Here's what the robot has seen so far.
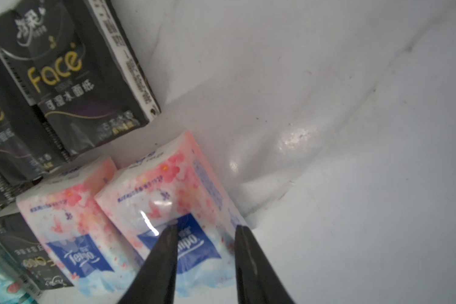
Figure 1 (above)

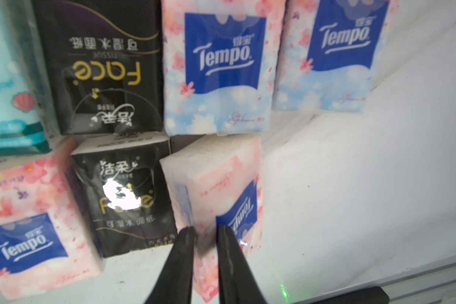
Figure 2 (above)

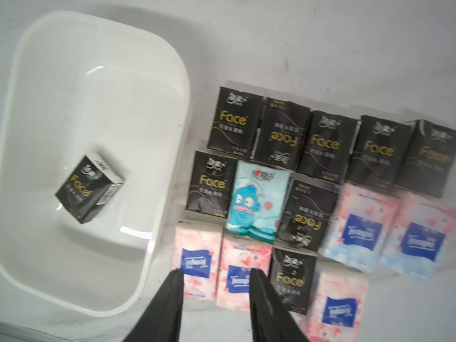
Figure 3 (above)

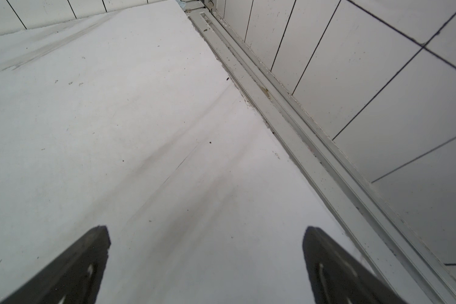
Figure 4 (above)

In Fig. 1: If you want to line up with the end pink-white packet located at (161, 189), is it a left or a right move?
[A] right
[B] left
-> B
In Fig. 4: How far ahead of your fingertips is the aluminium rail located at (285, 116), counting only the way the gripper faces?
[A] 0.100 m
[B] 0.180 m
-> B
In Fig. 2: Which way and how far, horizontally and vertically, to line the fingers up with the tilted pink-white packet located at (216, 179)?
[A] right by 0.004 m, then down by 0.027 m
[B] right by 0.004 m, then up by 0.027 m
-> B
